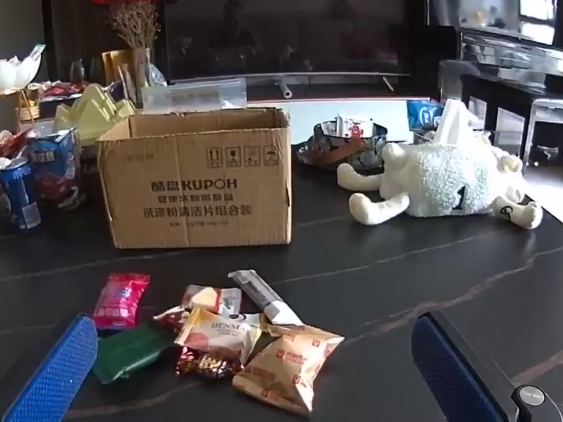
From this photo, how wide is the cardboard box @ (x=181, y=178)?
My estimate is 228 mm.
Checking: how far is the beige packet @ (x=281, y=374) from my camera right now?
Somewhere near 270 mm.
